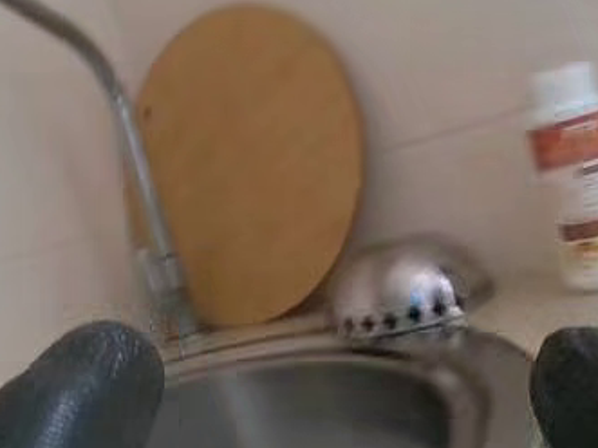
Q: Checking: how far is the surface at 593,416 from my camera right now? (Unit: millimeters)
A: 84 mm.
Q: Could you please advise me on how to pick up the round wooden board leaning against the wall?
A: Grip it firmly by its edge and lift it straight up, keeping clear of the metal pipe beside it.
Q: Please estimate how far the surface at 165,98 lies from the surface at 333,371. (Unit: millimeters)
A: 356 mm.
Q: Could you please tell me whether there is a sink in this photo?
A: Yes, there is.
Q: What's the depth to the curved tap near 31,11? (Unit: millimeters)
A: 582 mm.
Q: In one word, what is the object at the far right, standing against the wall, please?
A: Bottle
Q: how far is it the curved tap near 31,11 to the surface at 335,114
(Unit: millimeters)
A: 251 mm.
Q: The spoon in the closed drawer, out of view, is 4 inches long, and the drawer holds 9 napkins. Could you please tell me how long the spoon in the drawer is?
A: 4 inches
